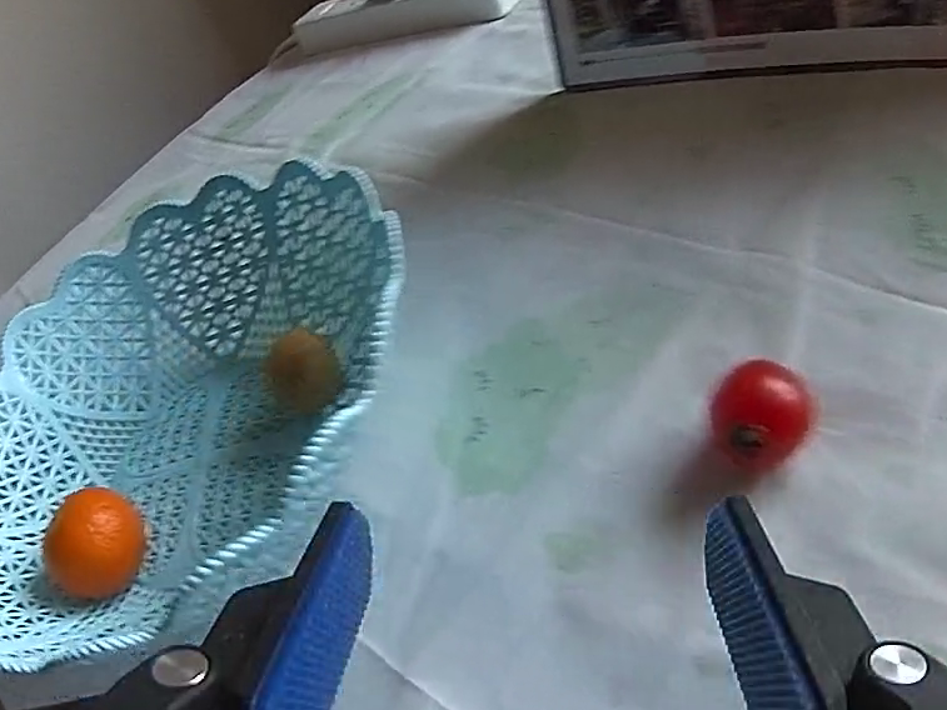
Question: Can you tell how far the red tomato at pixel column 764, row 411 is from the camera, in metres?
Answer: approximately 0.185 metres

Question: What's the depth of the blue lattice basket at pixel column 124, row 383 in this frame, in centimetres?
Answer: approximately 29.9 centimetres

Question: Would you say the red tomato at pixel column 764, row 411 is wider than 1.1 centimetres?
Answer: yes

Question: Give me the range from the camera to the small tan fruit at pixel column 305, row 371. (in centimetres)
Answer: approximately 25.6 centimetres

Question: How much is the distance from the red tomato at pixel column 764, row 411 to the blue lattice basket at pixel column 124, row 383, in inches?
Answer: approximately 10.3 inches

